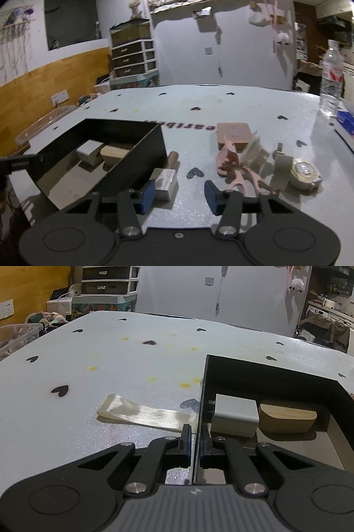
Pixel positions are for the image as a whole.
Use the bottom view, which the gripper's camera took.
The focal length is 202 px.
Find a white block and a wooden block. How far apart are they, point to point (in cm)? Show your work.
White block: at (234, 414), depth ≈ 21.5 cm
Wooden block: at (287, 417), depth ≈ 22.6 cm
Gap in the image plane ≈ 7.1 cm
Depth gap = 22.6 − 21.5 = 1.1 cm
Straight-line distance = √(gap in the image plane² + depth gap²) = √(7.1² + 1.1²) = 7.2 cm
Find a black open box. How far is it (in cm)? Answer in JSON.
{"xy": [271, 375], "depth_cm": 24.9}
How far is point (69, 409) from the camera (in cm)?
22.0
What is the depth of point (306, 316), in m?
1.201
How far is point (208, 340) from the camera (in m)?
0.516
